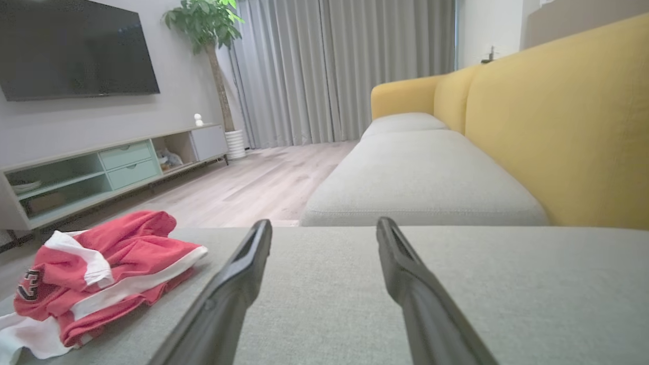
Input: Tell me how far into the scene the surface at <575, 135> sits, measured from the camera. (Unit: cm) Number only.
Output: 51.9
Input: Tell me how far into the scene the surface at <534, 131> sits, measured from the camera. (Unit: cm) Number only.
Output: 67.9
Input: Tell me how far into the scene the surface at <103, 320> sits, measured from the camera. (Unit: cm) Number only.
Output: 25.2
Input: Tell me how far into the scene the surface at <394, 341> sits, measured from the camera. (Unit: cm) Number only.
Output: 21.1
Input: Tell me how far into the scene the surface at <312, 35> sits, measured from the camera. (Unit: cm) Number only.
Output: 346.9
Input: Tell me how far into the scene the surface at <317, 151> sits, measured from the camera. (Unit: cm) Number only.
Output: 324.1
